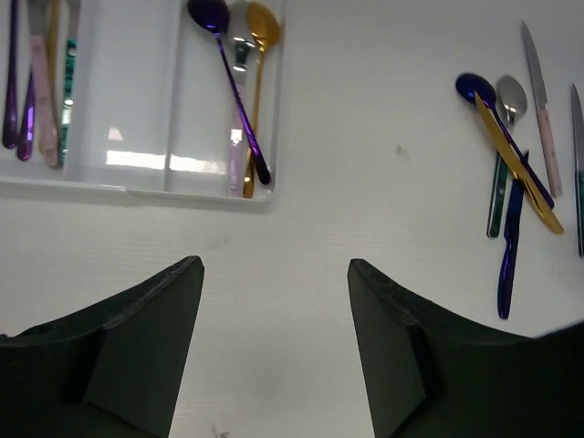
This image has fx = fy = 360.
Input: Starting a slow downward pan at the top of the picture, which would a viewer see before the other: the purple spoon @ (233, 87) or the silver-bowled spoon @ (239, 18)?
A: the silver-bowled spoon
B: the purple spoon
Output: A
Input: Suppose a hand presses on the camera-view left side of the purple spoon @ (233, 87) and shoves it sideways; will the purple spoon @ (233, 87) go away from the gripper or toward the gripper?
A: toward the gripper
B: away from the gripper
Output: A
